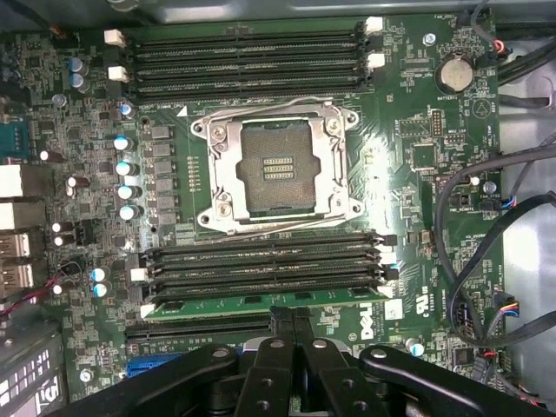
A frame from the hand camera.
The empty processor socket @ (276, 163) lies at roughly 21 centimeters from the camera.
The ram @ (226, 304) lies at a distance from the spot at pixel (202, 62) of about 14 centimeters.
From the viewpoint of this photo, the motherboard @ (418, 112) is 21 centimeters away.
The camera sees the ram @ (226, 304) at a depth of 20 centimeters.
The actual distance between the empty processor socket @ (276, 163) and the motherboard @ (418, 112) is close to 10 centimeters.
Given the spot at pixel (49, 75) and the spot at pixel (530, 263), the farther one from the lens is the spot at pixel (530, 263).
